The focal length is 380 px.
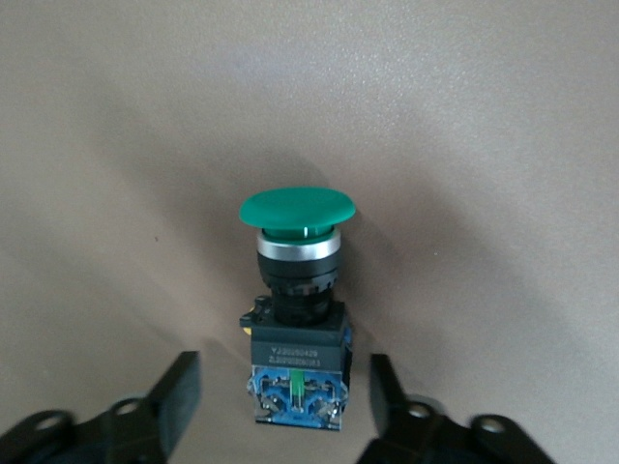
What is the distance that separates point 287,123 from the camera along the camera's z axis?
137mm

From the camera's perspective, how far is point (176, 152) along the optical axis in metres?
0.146

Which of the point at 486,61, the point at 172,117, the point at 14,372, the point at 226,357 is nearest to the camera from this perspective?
the point at 486,61

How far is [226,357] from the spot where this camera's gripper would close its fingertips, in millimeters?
27

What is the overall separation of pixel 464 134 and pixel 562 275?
0.063 m

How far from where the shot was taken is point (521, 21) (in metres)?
0.119

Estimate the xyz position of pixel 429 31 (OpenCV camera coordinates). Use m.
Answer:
(0.039, -0.067, 0.123)

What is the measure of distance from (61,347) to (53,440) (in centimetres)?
9.5

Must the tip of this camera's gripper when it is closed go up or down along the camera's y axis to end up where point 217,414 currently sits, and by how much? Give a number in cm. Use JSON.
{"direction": "down", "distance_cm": 2.4}

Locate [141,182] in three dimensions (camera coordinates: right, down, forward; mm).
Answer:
(-69, -21, 151)

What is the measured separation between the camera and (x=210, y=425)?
17.4 centimetres

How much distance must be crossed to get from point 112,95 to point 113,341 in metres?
0.108

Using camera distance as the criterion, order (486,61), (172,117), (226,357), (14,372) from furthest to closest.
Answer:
(14,372) > (226,357) > (172,117) > (486,61)

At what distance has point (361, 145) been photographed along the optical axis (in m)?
0.135

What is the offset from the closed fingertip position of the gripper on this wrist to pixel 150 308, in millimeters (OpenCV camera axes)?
(-60, -26, 1)

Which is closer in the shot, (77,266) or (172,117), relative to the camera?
(172,117)

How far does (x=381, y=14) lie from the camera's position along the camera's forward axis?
124mm

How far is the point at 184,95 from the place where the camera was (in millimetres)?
141

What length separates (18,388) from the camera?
0.187m

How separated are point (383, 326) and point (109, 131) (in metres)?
0.134

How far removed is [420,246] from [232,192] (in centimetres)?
7.5

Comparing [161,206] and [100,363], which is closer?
[161,206]

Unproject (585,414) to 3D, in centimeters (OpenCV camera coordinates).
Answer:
(10.7, 7.1, 14.5)

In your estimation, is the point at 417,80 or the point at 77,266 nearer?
the point at 417,80

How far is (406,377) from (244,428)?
7.9 centimetres

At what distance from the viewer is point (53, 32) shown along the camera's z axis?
5.61 inches

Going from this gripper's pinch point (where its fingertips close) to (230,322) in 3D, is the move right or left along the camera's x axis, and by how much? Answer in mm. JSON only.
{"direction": "left", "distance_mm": 24}
